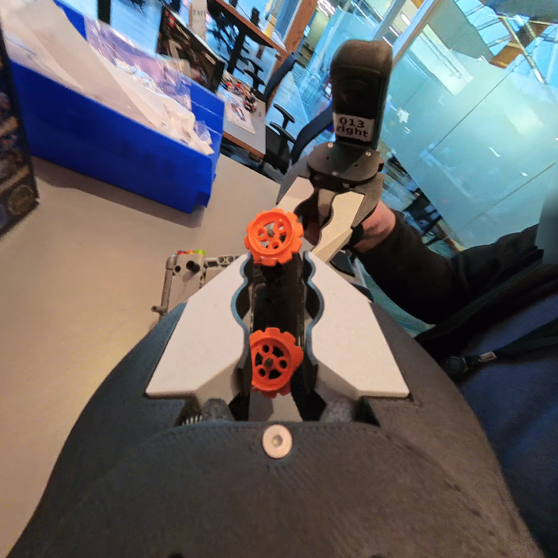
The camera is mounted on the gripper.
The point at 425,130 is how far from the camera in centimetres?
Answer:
313.4
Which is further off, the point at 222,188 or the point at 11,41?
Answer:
point at 222,188
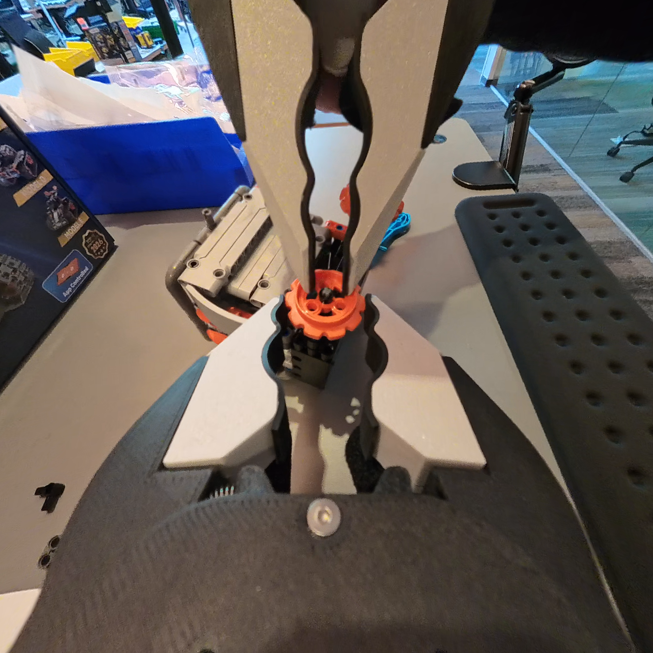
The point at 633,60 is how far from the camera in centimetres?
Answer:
18.7
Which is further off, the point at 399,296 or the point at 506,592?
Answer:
point at 399,296
